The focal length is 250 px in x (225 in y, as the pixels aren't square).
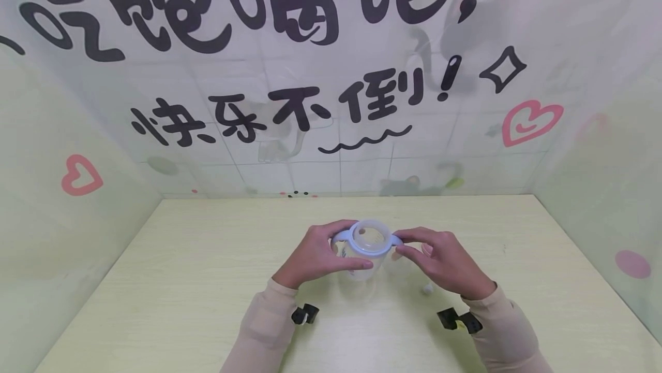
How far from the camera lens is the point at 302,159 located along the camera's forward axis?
0.563 m

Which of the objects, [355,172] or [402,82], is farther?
[355,172]

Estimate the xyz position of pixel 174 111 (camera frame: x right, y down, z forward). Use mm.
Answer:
(-308, -151, 460)

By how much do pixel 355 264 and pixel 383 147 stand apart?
0.300m

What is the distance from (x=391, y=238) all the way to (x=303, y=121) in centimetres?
29.4

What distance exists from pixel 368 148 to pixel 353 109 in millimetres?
112

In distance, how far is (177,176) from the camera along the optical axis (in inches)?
23.76

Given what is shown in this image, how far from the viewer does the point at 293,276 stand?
14.14 inches

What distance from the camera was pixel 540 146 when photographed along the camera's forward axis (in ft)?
1.816

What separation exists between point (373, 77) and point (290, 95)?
0.489ft

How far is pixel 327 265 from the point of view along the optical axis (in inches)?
14.16

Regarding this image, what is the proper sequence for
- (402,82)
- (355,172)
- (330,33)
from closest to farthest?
(330,33), (402,82), (355,172)

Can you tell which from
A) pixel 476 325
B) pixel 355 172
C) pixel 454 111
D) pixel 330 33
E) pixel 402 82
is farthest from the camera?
pixel 355 172

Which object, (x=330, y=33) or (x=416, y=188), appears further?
(x=416, y=188)

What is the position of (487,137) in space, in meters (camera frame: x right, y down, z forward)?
(0.315, -0.110, 0.529)

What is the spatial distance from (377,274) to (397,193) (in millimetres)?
251

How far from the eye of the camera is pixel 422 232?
14.09 inches

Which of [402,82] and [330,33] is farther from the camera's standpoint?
[402,82]

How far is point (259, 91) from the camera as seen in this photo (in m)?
0.439

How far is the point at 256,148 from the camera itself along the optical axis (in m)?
0.535

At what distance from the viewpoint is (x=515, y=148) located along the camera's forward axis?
55.2cm

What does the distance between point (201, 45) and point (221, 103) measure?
0.336ft

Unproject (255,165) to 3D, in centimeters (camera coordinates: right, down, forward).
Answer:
(-19.6, -5.0, 57.6)
